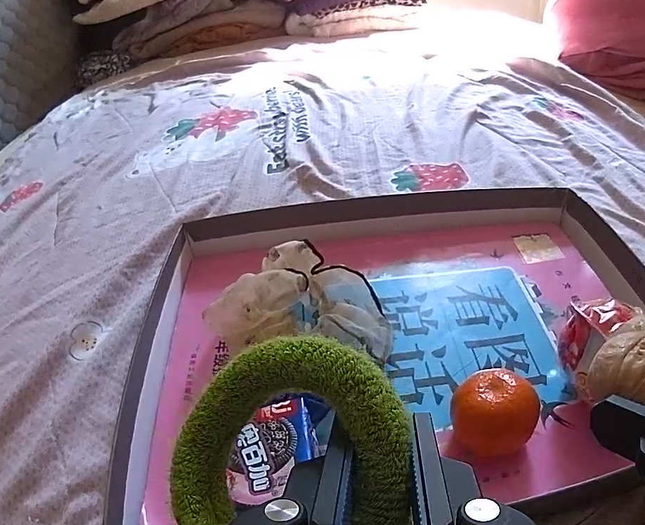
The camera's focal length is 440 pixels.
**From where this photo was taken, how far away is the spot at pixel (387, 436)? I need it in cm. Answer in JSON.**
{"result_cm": 9.8}

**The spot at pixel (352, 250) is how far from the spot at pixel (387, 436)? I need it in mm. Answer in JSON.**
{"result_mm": 214}

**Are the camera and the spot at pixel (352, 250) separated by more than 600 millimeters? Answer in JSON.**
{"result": false}

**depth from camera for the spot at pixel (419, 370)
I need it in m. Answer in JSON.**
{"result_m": 0.218}

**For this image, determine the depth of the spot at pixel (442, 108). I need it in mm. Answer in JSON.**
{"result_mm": 505}

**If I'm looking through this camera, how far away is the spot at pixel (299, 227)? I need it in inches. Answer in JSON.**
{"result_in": 12.5}

